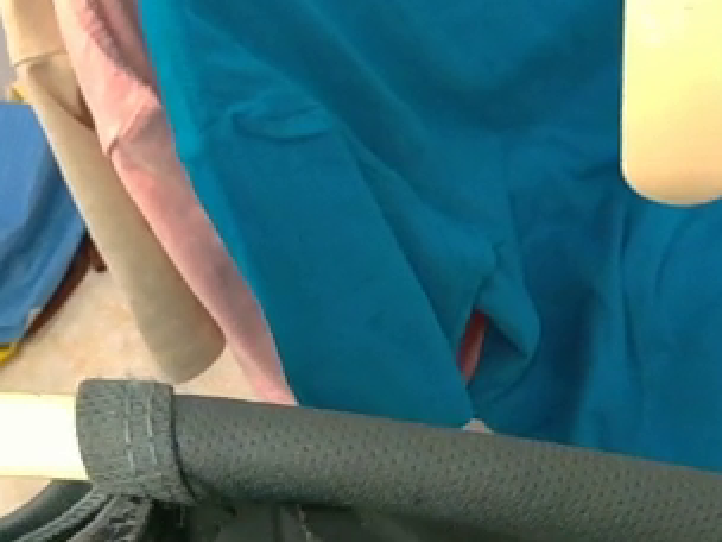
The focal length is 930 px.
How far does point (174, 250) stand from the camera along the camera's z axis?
40.4cm

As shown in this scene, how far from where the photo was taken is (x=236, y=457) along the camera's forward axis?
112mm

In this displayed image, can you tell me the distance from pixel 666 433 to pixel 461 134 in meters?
0.215

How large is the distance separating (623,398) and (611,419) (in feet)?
0.048

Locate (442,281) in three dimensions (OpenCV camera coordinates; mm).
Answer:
(38, 6, 456)

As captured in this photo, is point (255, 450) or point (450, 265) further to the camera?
point (450, 265)

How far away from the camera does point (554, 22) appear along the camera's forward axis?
56.4cm

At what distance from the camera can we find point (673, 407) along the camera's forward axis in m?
0.566

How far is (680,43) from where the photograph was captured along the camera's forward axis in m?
0.212

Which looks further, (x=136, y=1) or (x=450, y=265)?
(x=450, y=265)

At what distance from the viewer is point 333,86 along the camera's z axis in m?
0.400

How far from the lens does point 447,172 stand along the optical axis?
19.64 inches

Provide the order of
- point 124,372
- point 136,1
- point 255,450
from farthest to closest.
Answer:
point 124,372 → point 136,1 → point 255,450

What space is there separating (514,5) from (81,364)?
499mm

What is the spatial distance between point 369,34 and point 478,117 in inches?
5.28

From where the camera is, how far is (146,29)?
0.316 metres

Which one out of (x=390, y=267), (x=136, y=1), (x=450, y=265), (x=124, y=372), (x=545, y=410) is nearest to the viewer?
(x=136, y=1)

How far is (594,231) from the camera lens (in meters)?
0.601

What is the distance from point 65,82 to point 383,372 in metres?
0.181

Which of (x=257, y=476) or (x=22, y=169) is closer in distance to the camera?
(x=257, y=476)

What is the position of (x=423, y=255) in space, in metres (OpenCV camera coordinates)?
(0.029, -0.007, 0.444)

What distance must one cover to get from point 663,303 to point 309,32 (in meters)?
0.296

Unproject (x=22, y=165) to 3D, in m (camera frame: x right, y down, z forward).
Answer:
(-0.314, -0.099, 0.844)
